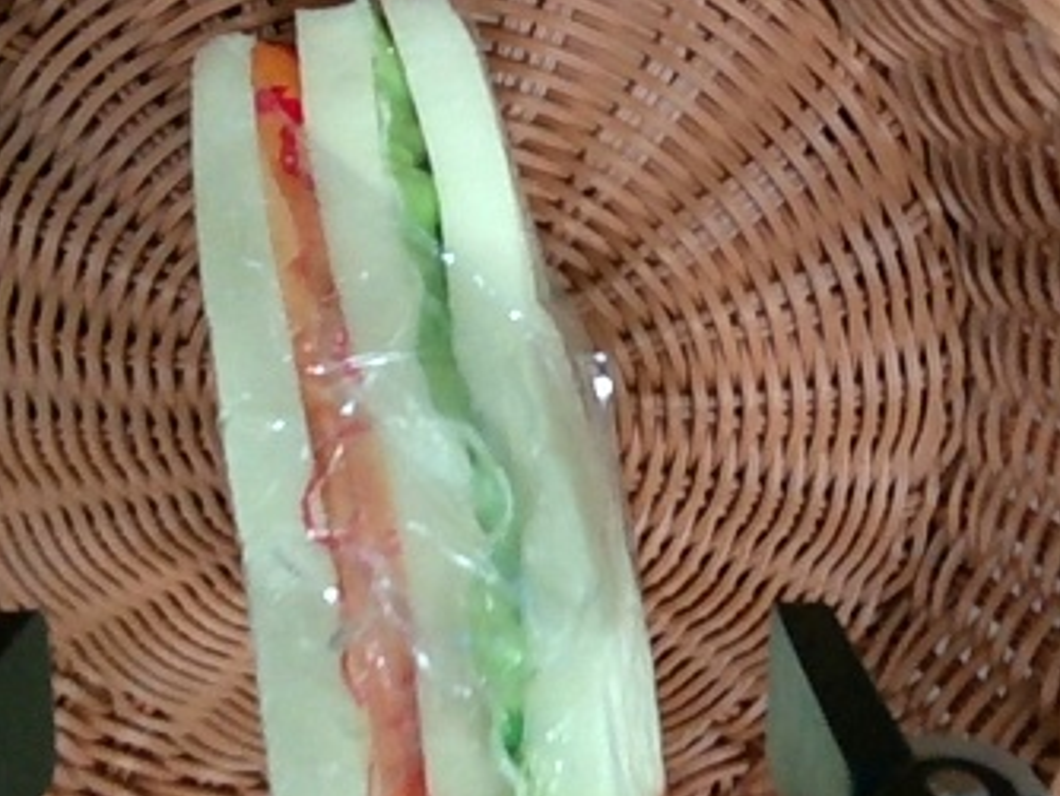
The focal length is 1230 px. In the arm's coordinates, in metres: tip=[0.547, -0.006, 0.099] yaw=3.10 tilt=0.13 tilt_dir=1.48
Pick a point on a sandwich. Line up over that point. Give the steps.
Sandwich: pixel (407, 518)
Spot straight below the gripper: (488, 609)
Offset right in the picture ≈ -0.011 m
Offset up in the picture ≈ 0.010 m
Picture right, in the arm's axes = (cos(yaw), sin(yaw)) = (cos(3.10), sin(3.10)) = (-0.999, 0.042)
Picture up, in the arm's axes = (-sin(yaw), cos(yaw)) = (-0.042, -0.999)
Move = offset right × picture right + offset up × picture up = -0.011 × (-0.999, 0.042) + 0.010 × (-0.042, -0.999) = (0.011, -0.010) m
New position = tip + move = (0.547, -0.006) + (0.011, -0.010) = (0.558, -0.016) m
Length of the move = √(0.011² + (-0.010)²) = 0.015 m
Lined up to begin with (within 0.02 m)? 0.015 < 0.02, so yes
